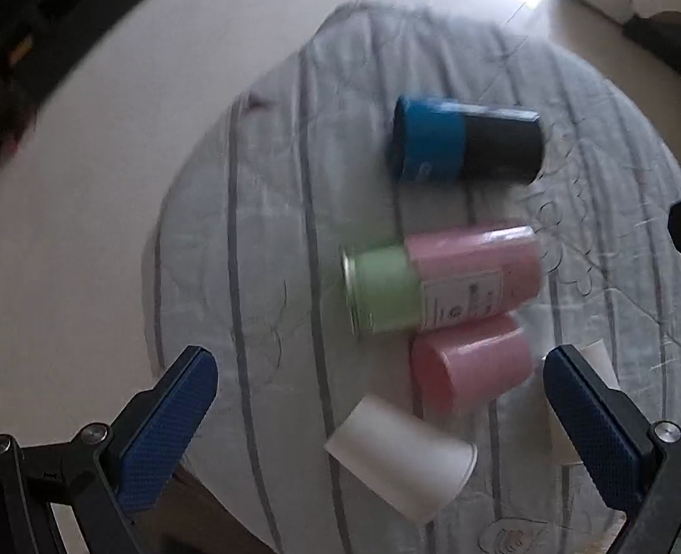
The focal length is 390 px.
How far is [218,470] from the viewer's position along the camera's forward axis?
286 mm

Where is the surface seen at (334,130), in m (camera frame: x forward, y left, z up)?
(0.309, 0.006, 0.120)

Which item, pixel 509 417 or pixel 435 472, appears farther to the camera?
pixel 509 417

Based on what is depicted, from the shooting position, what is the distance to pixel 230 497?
28.3 centimetres

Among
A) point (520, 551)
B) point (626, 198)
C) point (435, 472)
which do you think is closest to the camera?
point (435, 472)

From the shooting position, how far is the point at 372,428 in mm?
239

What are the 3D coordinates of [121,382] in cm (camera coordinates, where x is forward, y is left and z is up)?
(99.3, 63.7, -31.7)

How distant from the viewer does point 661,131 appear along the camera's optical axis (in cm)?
106.2

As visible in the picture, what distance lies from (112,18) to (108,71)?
23.5 cm

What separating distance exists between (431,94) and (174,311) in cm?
28.3

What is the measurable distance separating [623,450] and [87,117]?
1.480m

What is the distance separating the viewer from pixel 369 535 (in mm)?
278

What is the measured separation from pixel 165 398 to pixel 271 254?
0.217 metres

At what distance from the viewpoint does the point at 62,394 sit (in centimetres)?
98.5

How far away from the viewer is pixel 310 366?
11.54 inches

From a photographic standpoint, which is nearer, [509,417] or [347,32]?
[509,417]

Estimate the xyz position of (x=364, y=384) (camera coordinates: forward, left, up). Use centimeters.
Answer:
(29.2, -1.7, -8.2)

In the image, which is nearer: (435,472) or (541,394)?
(435,472)

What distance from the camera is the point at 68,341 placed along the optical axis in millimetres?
1002

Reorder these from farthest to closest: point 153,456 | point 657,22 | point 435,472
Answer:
point 657,22
point 435,472
point 153,456

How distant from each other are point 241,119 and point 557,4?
5.120 ft

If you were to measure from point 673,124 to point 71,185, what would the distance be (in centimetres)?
223.4

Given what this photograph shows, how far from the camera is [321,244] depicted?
0.989 feet
